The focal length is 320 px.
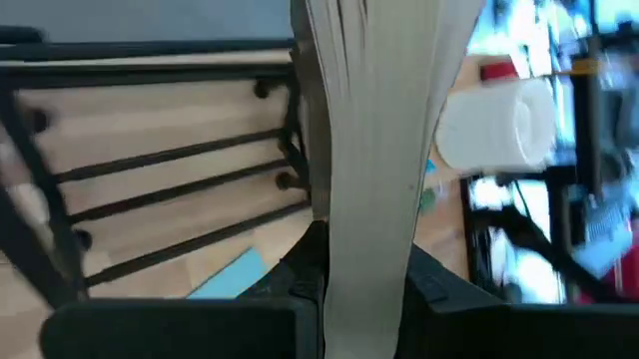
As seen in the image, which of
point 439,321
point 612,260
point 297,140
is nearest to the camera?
point 439,321

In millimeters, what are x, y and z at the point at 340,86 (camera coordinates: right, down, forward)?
(4, -21, 70)

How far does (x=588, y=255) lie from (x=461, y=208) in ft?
1.67

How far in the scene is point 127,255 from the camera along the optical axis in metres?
0.39

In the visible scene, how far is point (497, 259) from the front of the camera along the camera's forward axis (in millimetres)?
794

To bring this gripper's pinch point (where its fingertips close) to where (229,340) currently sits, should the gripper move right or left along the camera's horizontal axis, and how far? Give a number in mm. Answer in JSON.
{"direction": "left", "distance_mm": 21}

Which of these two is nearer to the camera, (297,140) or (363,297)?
(363,297)

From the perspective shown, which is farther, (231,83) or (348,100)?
(231,83)

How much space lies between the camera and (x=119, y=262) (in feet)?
1.26

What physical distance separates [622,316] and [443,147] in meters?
0.47

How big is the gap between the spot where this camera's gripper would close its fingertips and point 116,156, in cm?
37.4

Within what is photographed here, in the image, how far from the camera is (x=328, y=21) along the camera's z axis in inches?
2.66

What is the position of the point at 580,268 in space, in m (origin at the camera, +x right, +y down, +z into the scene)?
(0.459, 0.154, 0.568)

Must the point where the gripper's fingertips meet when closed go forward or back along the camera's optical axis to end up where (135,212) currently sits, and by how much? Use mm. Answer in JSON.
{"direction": "forward", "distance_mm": 283}

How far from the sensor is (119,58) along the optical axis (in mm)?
373

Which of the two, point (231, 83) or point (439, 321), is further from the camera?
point (231, 83)

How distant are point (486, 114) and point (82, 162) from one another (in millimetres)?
489

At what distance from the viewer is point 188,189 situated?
1.400 ft

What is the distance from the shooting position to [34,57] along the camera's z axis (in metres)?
0.33

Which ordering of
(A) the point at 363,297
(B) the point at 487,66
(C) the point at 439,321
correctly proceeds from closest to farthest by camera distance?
(C) the point at 439,321 → (A) the point at 363,297 → (B) the point at 487,66

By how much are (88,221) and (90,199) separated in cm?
2.5

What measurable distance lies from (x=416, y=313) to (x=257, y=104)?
44.6 cm

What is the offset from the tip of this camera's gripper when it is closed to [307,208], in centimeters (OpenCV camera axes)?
(-3.5, 2.4, 42.3)

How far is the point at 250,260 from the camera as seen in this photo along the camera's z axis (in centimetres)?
47.8

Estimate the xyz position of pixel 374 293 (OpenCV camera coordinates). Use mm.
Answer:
(13, 28, 80)

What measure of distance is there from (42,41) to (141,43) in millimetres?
93

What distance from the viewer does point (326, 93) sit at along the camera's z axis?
7.1 centimetres
